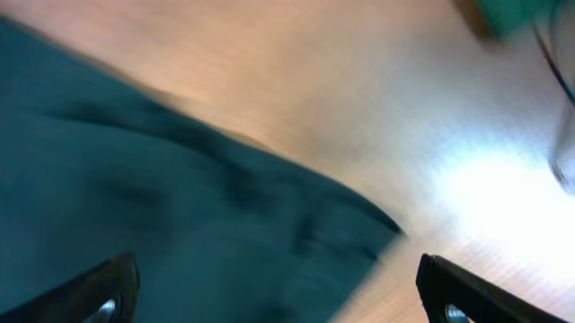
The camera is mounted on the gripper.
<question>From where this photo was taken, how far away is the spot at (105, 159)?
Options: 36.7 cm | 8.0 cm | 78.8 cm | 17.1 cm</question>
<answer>17.1 cm</answer>
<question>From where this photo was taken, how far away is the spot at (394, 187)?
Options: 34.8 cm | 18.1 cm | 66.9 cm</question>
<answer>18.1 cm</answer>
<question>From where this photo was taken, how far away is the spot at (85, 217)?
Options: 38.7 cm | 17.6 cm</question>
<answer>17.6 cm</answer>
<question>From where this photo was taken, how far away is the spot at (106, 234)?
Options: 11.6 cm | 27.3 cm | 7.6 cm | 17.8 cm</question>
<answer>17.8 cm</answer>
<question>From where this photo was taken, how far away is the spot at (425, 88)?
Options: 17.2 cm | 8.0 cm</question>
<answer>17.2 cm</answer>
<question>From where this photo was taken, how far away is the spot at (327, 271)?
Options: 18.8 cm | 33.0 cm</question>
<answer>18.8 cm</answer>
